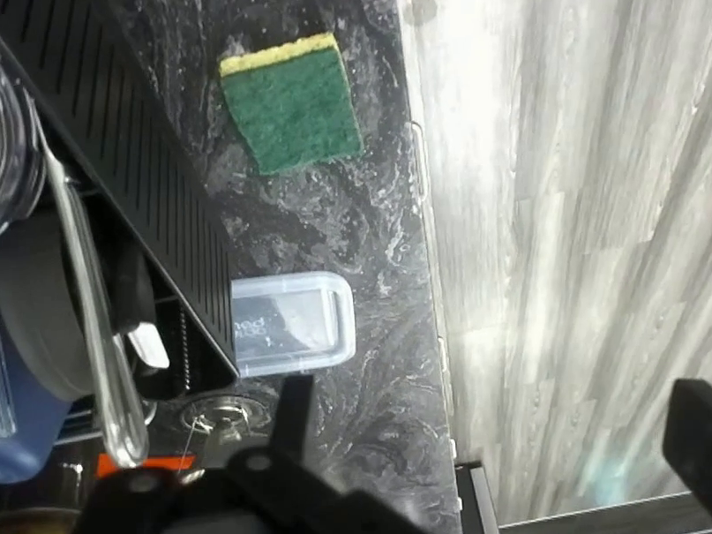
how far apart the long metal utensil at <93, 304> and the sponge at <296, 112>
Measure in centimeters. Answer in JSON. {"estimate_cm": 21.0}
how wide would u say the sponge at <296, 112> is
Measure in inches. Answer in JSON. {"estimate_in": 2.9}
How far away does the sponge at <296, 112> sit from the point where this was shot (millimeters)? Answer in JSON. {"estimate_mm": 394}
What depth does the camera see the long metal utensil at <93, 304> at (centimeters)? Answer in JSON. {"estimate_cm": 23.0}
